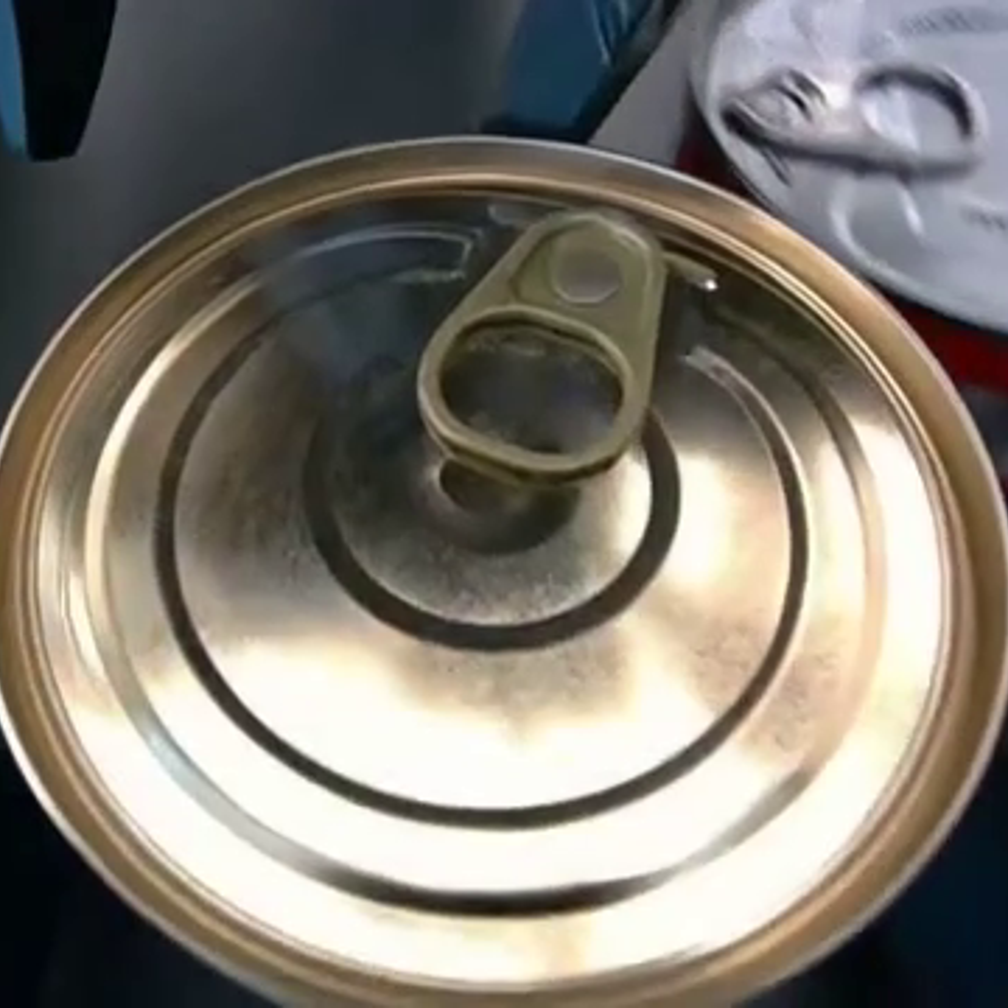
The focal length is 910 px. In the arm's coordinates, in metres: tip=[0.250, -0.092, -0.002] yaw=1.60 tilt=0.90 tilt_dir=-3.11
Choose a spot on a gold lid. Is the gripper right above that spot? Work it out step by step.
Gold lid: pixel (499, 572)
Going straight down, the gripper lands at: (464, 671)
Gap right in the image ≈ 0.001 m
Gap up in the image ≈ -0.003 m
Image right, in the arm's axes = (cos(yaw), sin(yaw)) = (cos(1.60), sin(1.60)) = (-0.029, 1.000)
Image up, in the arm's axes = (-sin(yaw), cos(yaw)) = (-1.000, -0.029)
Move = gap right × image right + gap up × image up = 0.001 × (-0.029, 1.000) + (-0.003) × (-1.000, -0.029) = (0.003, 0.001) m
New position = tip + move = (0.250, -0.092) + (0.003, 0.001) = (0.253, -0.091) m
Length of the move = √(0.003² + 0.001²) = 0.003 m
Lined up (within 0.02 m)? 0.003 < 0.02, so yes
